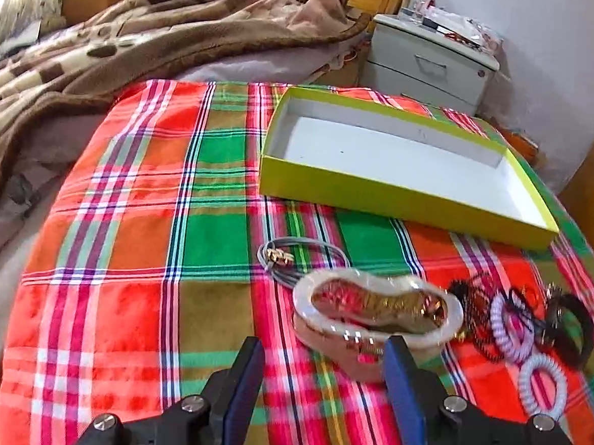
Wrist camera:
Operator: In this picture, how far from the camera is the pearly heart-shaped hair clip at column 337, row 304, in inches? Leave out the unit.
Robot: 6.2
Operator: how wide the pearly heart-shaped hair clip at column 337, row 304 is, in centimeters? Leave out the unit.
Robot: 5.6
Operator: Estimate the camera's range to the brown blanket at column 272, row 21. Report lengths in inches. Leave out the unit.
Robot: 22.3
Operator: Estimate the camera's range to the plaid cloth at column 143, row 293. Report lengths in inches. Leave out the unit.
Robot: 6.3
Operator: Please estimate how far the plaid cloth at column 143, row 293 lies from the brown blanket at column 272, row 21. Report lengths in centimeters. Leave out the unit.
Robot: 71.7
